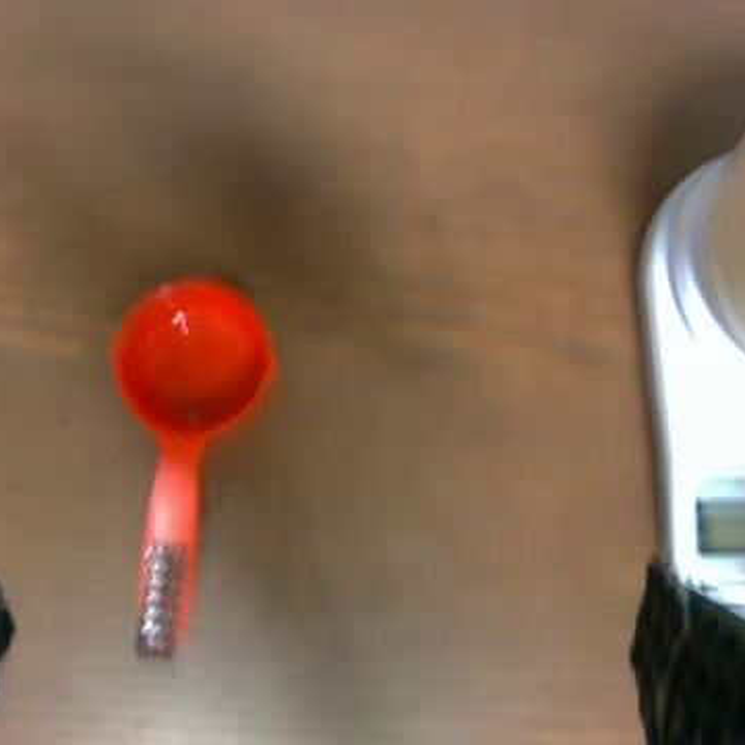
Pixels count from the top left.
In the direction the gripper is pointing, would moving 5 inches take the fingertips beyond the scoop @ (193,363)? Reply YES or NO.
Answer:
NO
In the camera image, which side of the scoop @ (193,363) is the gripper on: left or right?
Answer:
right
